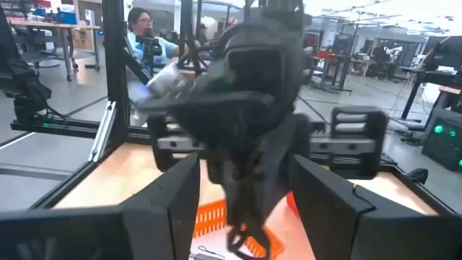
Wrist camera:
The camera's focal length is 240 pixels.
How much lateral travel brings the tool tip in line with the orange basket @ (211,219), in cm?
left 3.9 centimetres
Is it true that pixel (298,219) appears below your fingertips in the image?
yes
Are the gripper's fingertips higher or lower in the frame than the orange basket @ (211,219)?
higher
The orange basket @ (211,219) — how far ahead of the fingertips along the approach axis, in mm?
approx. 180 millimetres
